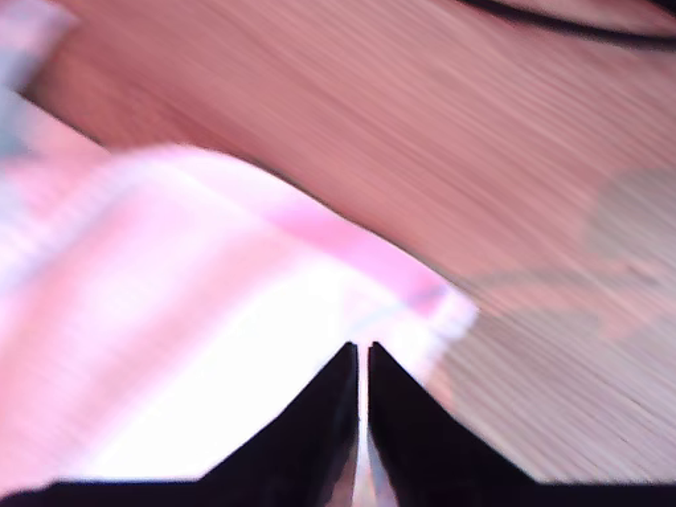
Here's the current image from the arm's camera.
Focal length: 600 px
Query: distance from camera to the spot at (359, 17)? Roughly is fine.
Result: 20 centimeters
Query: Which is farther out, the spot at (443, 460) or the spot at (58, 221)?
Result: The spot at (58, 221)
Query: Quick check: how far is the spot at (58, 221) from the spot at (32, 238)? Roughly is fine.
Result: 1 centimeter
